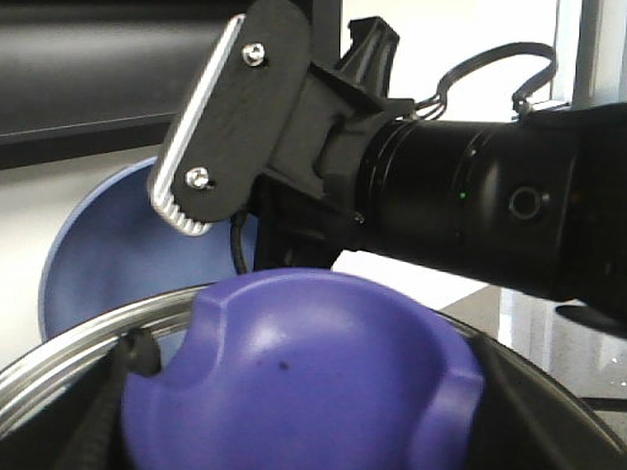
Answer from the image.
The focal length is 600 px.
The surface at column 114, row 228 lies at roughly 30 centimeters from the camera.
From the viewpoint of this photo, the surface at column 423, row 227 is 20 centimeters away.
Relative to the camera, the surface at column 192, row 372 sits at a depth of 10 centimeters.
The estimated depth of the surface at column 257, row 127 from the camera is 18 centimeters.
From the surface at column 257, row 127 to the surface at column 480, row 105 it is 65 centimeters.
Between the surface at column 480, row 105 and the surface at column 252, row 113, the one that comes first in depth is the surface at column 252, row 113.
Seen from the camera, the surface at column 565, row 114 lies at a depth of 18 centimeters.
